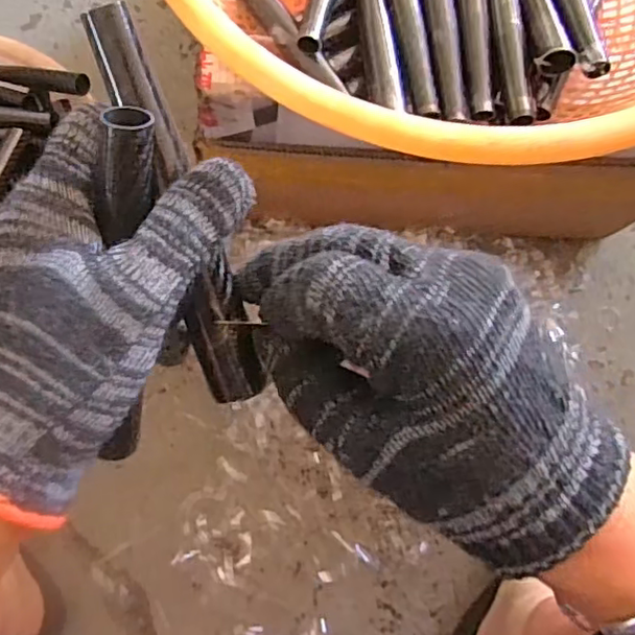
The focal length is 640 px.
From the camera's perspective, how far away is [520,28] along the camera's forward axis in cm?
42.7

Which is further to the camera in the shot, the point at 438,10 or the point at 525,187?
the point at 525,187

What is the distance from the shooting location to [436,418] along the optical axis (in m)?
0.19

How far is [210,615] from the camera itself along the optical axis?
660 mm

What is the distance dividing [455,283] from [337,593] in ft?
1.86

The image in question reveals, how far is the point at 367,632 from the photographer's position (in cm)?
68.9

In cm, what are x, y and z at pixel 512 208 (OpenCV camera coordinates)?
(19.6, -11.7, 66.7)

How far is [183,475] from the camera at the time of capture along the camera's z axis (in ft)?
2.22

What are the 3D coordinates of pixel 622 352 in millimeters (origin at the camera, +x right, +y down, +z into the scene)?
(332, 29, 761)

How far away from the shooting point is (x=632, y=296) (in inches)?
30.26

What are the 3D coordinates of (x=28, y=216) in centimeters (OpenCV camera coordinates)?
(-9.2, -3.2, 19.2)

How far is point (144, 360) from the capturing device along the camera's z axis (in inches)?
7.78

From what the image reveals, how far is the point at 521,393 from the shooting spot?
19.3 centimetres

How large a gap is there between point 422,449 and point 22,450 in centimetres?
11.5

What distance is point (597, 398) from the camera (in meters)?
0.75

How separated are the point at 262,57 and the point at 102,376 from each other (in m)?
0.20

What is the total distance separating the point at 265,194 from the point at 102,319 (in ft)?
1.66

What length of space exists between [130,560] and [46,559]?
0.08 meters

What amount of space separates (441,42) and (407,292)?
30.1 centimetres
